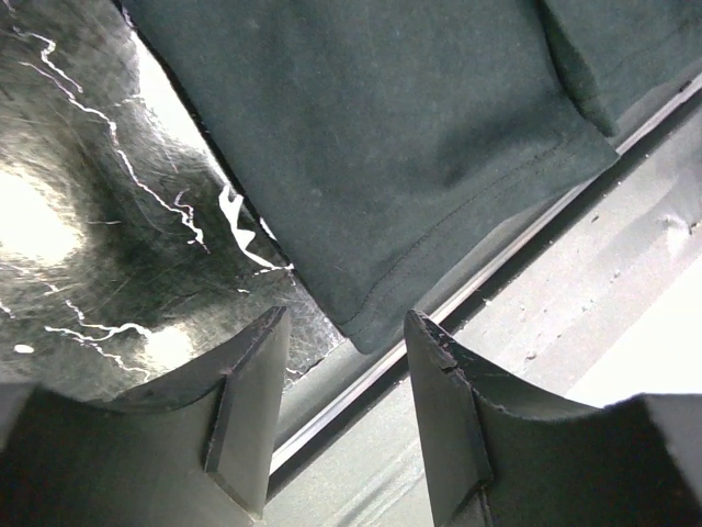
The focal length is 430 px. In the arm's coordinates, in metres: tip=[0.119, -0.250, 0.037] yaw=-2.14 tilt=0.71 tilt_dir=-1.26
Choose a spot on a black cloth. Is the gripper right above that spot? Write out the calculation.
Black cloth: pixel (386, 129)
Going straight down, the gripper lands at: (315, 295)
Offset right in the image ≈ 0.030 m
Offset up in the image ≈ 0.063 m
Image right, in the arm's axes = (cos(yaw), sin(yaw)) = (cos(-2.14), sin(-2.14)) = (-0.539, -0.842)
Image up, in the arm's axes = (-sin(yaw), cos(yaw)) = (0.842, -0.539)
Move = offset right · image right + offset up · image up = 0.030 · (-0.539, -0.842) + 0.063 · (0.842, -0.539) = (0.037, -0.059) m
Goal = tip + move = (0.119, -0.250) + (0.037, -0.059) = (0.156, -0.309) m
Distance to move = √(0.037² + (-0.059)²) = 0.070 m
Lined up (within 0.02 m)? 0.070 ≥ 0.02, so no
